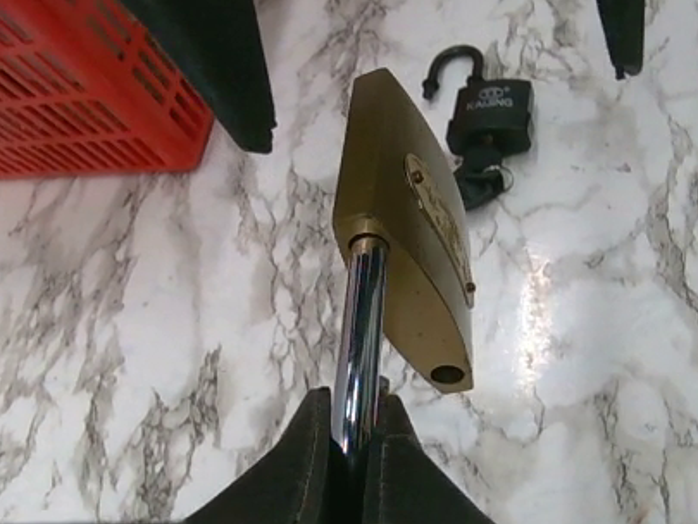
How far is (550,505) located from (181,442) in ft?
0.814

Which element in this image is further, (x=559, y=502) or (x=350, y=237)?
(x=559, y=502)

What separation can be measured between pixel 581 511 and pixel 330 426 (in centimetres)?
28.6

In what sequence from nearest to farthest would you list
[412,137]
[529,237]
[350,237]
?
1. [350,237]
2. [412,137]
3. [529,237]

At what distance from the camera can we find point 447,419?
1.316 feet

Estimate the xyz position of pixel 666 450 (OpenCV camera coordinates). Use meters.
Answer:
(0.173, 0.102, 0.349)

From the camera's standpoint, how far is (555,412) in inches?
14.96

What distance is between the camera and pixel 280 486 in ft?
0.300

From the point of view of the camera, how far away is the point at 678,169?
1.389 feet

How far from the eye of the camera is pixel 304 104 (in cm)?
56.6

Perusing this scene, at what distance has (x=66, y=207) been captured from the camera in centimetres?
61.0

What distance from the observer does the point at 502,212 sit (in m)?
0.454

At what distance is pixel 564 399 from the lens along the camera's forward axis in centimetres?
38.2

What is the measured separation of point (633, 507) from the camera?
0.341m

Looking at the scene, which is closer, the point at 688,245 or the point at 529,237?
the point at 688,245

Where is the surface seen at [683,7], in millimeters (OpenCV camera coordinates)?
(237, -180, 479)

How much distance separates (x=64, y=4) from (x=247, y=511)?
0.410 metres

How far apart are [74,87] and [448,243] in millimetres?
386

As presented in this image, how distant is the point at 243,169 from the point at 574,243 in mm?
270

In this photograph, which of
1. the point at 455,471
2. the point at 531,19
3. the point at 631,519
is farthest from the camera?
the point at 531,19

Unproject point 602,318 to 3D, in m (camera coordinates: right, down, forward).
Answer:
(0.152, 0.033, 0.396)

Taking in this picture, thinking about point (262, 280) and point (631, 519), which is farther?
point (262, 280)

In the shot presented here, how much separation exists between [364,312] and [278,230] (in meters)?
0.397
